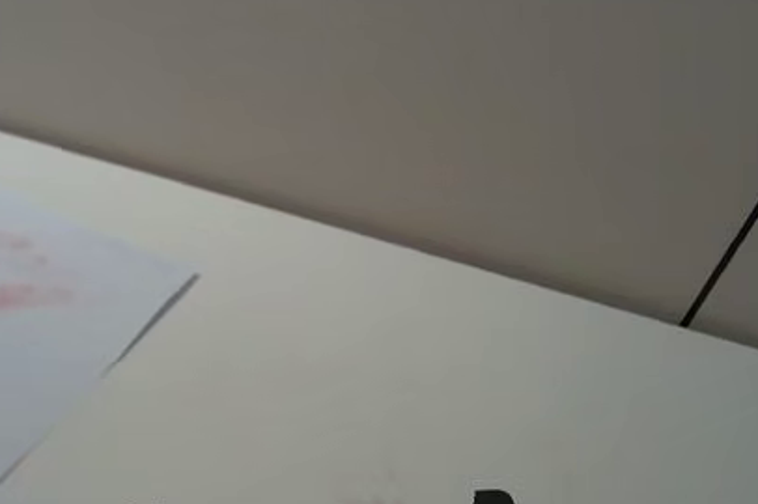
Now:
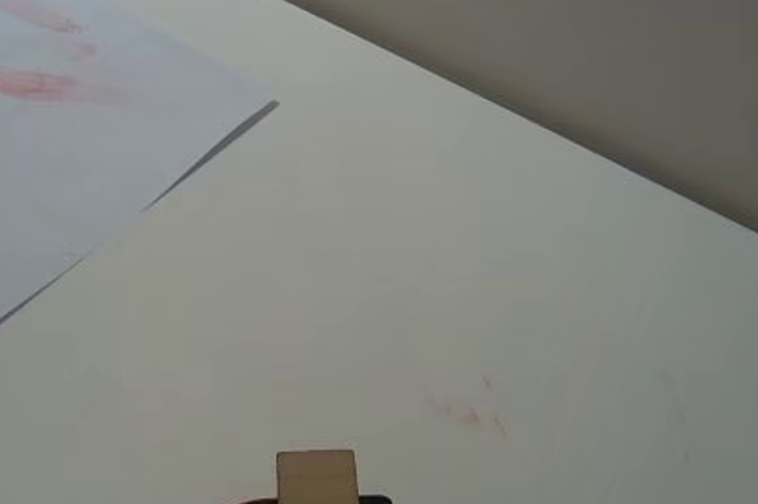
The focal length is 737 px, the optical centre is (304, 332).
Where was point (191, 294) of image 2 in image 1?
[139, 444]
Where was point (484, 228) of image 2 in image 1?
[379, 349]
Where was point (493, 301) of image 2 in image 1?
[392, 408]
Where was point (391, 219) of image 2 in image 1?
[299, 355]
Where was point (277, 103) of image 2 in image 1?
[199, 275]
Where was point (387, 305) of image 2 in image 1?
[302, 426]
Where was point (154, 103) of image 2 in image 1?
[96, 295]
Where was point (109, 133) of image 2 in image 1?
[62, 325]
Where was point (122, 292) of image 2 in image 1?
[83, 452]
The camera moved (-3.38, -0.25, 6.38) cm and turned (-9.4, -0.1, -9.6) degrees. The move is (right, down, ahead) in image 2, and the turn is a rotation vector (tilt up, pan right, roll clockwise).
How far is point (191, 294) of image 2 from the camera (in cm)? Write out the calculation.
Same point in image 1: (139, 444)
Lens distortion: small
Corrected for the turn = (139, 444) rotated by (9.4, 0.1, 9.6) degrees = (136, 294)
Parallax in x = 136 − 191 = -55 px
Pixels from centre = 136 − 304 = -168 px
Depth = (focal length × move right − pixels from centre × move ahead) / parallax = (737 × (-3.38) − (-168) × 6.38) / (-55) = (-2491.06 − (-1071.84)) / (-55) = -1419.22 / (-55) = 25.8 cm
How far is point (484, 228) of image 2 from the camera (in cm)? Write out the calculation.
Same point in image 1: (379, 349)
Lens distortion: small
Corrected for the turn = (379, 349) rotated by (9.4, 0.1, 9.6) degrees = (387, 241)
Parallax in x = 387 − 484 = -97 px
Pixels from centre = 387 − 304 = 83 px
Depth = (focal length × move right − pixels from centre × move ahead) / parallax = (737 × (-3.38) − 83 × 6.38) / (-97) = (-2491.06 − 529.54) / (-97) = -3020.6 / (-97) = 31.1 cm
